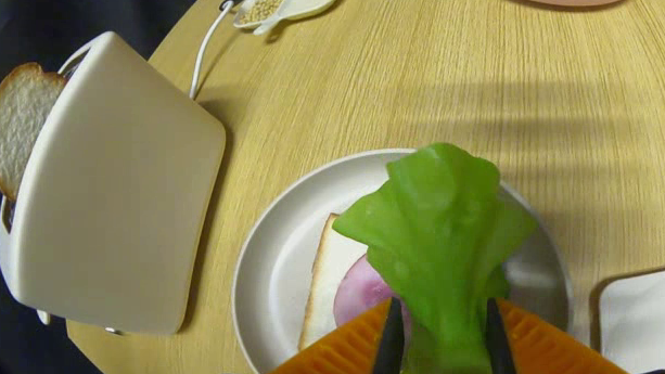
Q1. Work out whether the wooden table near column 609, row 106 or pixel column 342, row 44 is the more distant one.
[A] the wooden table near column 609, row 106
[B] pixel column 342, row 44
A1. [B]

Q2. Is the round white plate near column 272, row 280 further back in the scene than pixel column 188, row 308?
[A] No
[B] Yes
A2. [A]

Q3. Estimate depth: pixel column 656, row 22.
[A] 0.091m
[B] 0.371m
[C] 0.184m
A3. [C]

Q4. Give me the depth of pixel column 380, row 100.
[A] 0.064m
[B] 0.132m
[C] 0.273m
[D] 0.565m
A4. [C]

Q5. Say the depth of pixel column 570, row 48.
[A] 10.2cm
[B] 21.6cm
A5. [B]

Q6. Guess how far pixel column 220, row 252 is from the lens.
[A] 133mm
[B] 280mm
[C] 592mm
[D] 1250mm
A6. [B]

